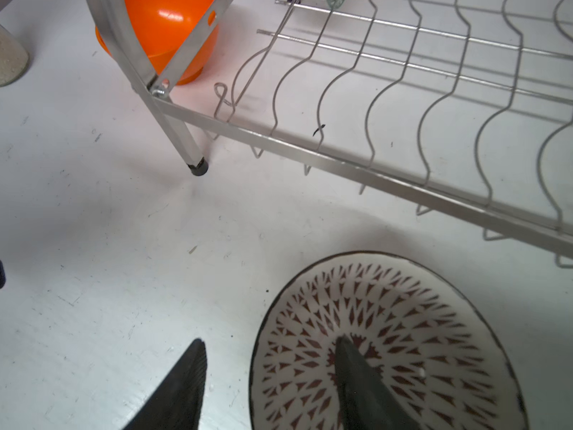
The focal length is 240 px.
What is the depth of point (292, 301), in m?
0.132
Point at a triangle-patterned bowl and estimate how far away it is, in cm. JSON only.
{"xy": [412, 316], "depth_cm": 14.1}
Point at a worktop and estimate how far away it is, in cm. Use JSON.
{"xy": [77, 223], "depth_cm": 21.4}
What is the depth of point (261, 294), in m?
0.178
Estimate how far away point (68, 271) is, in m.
0.199
